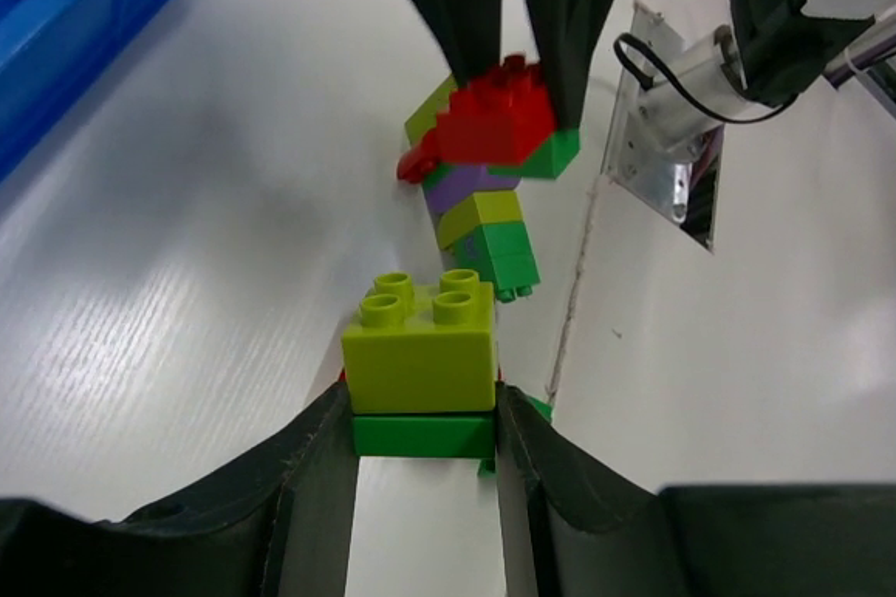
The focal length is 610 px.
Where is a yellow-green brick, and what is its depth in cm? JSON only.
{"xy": [485, 208], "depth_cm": 34.4}
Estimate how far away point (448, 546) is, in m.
0.334
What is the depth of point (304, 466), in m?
0.093
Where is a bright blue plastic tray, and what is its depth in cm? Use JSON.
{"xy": [41, 17], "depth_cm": 20.9}
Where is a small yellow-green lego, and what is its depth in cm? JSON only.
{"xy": [420, 347], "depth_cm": 12.7}
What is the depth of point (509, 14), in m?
0.462
